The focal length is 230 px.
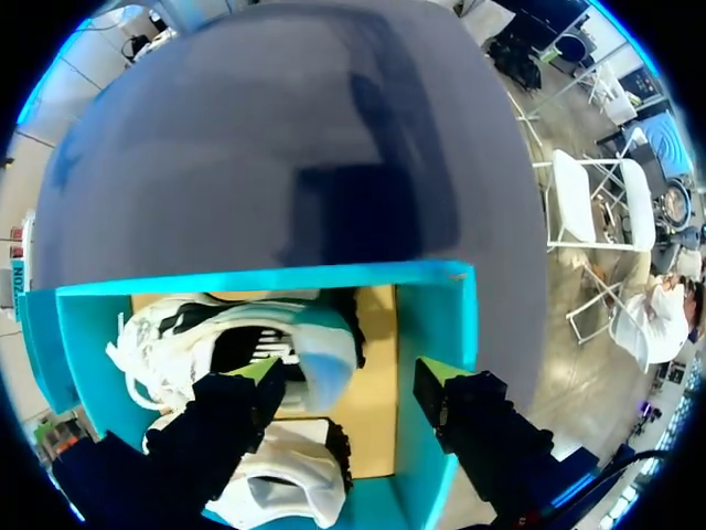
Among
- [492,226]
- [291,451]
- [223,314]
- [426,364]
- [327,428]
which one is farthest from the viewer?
[492,226]

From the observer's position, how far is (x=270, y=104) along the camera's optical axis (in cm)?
23.1

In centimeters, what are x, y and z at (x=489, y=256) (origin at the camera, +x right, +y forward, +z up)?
(16.3, 24.1, 1.6)

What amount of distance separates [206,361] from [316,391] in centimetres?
7.4

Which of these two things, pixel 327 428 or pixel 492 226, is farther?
pixel 492 226

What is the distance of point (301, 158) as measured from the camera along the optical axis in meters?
0.233

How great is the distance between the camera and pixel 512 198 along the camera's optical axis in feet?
0.794

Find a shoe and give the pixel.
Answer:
(222, 337)

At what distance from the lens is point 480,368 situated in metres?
0.243

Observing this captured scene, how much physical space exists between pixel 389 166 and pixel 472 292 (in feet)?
0.618

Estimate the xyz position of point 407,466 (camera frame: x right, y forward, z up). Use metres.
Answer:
(0.063, 0.185, -0.217)

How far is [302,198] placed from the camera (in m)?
0.233

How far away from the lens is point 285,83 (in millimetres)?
231

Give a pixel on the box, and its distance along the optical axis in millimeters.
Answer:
(436, 299), 129 millimeters

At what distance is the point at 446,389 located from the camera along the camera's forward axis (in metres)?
0.070

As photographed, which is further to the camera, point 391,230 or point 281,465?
point 391,230

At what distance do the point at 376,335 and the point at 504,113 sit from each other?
0.379 m

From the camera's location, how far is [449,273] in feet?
0.313

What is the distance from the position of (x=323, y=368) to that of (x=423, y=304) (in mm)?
79
